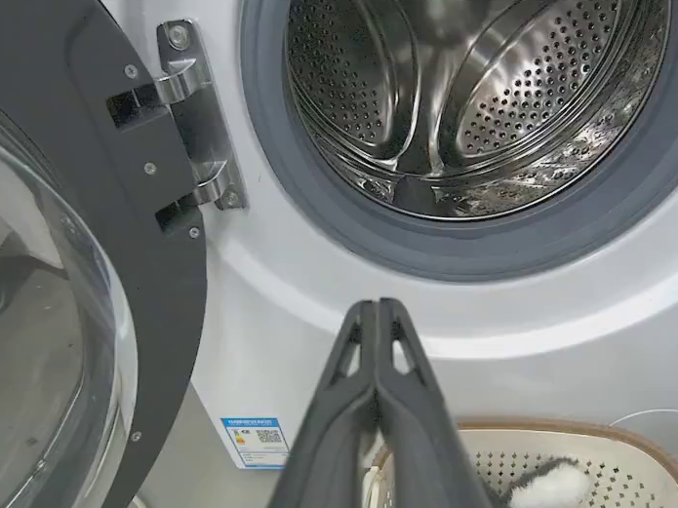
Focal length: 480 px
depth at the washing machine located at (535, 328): 0.448m
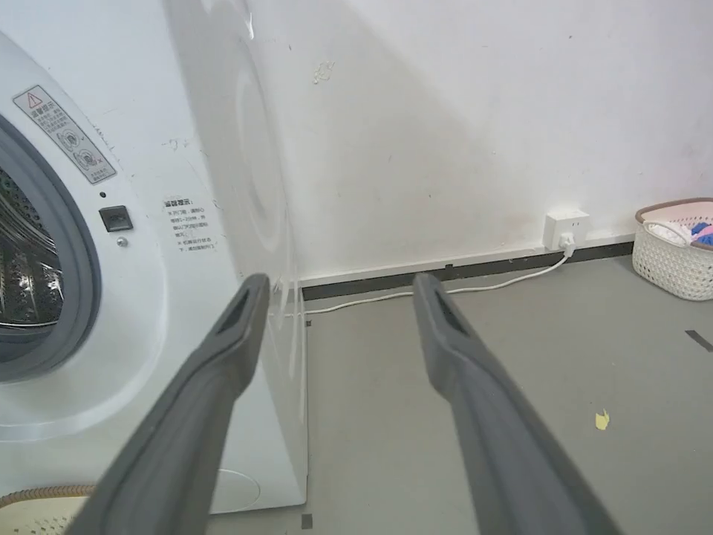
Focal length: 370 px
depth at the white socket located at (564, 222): 0.984m
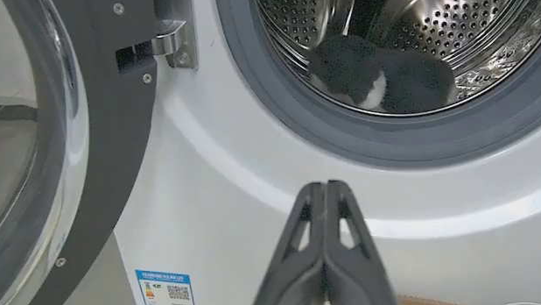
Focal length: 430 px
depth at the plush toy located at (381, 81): 0.533m
